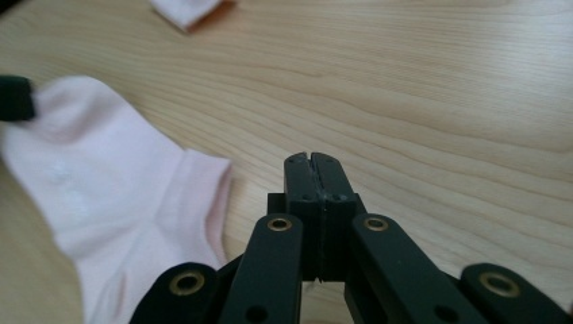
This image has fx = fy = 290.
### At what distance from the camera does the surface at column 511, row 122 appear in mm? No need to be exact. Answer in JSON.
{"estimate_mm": 140}

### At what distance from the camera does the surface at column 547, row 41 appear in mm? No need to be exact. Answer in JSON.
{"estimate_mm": 160}

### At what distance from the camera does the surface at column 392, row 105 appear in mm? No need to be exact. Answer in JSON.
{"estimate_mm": 162}

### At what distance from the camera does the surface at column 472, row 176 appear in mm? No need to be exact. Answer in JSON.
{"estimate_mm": 130}

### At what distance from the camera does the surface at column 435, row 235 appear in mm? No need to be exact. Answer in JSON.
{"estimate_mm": 121}

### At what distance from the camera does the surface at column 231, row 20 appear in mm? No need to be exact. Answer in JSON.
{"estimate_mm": 249}

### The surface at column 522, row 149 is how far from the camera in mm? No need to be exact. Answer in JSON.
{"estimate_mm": 132}

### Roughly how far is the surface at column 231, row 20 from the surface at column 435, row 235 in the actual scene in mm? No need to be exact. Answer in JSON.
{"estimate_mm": 225}

